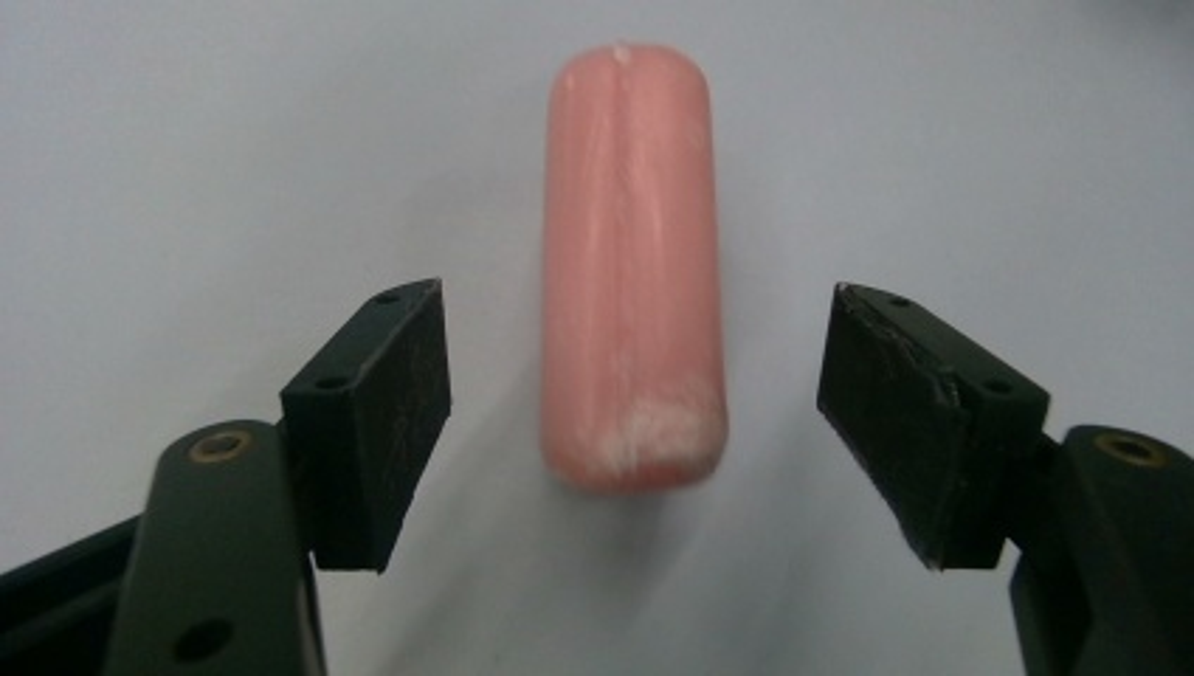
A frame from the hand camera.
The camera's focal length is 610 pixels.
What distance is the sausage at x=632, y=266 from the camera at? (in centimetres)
About 9.6 cm.
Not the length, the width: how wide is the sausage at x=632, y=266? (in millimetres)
About 29 mm.
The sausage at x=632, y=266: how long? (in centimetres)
About 7.5 cm.
